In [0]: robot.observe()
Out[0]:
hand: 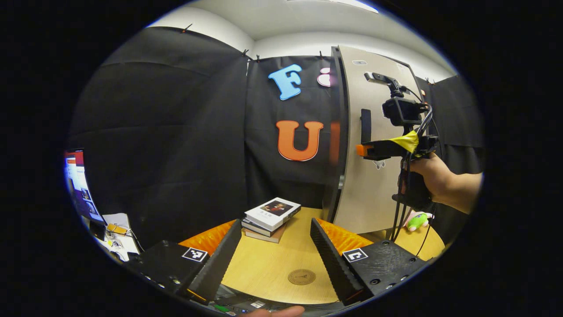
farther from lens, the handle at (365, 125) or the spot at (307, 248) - The spot at (307, 248).
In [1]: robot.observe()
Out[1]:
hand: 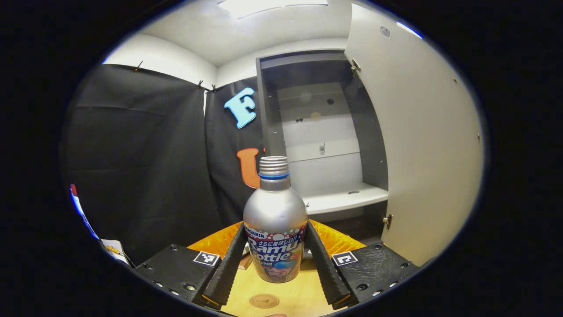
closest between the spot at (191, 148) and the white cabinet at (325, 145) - The white cabinet at (325, 145).
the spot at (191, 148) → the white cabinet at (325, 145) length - 84 centimetres.
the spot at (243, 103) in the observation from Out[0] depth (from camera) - 91 centimetres.
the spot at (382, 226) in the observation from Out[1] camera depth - 33 centimetres.
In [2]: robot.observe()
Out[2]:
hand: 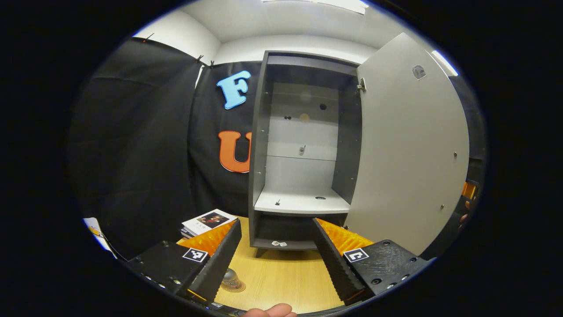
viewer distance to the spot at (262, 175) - 58 centimetres.
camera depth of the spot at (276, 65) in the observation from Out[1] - 40 centimetres.
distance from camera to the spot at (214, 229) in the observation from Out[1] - 81 centimetres.
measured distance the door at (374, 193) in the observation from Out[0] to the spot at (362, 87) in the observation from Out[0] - 39 centimetres.
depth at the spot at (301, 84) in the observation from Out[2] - 63 centimetres.
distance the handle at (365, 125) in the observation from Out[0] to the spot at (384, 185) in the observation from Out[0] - 22 centimetres.
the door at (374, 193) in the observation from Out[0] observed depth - 37 centimetres.
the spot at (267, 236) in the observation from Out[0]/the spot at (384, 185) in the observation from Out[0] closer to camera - The spot at (384, 185) in the observation from Out[0].
